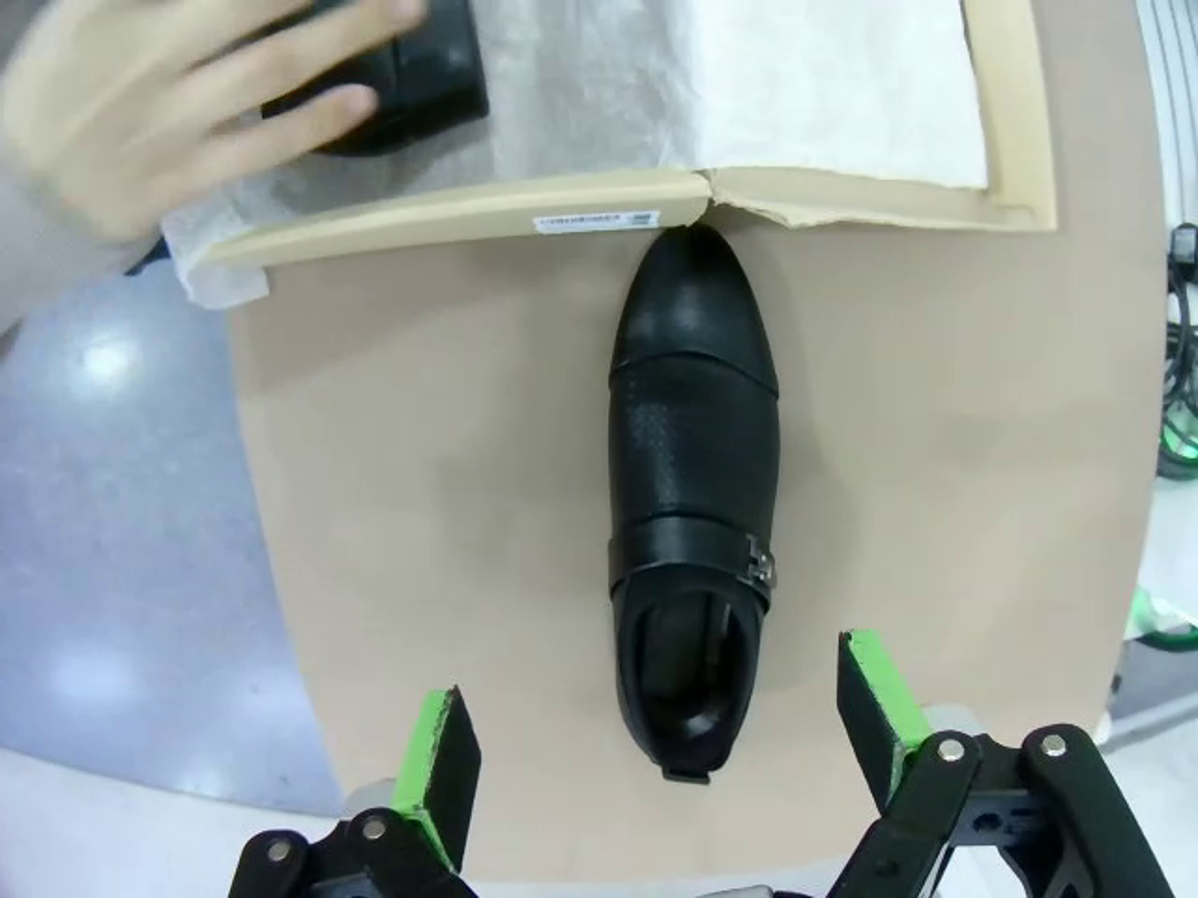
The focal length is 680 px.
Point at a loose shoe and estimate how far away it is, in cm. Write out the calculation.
Location: (656, 751)
Edge pixels: (611, 504), (774, 504)
Apparent size = 774 − 611 = 163 px
True size ≈ 8.1 cm
Depth = focal length × true size / apparent size = 680 × 8.1 / 163 = 33.8 cm
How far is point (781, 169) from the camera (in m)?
0.23
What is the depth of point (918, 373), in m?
0.36
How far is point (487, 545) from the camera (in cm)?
38.8
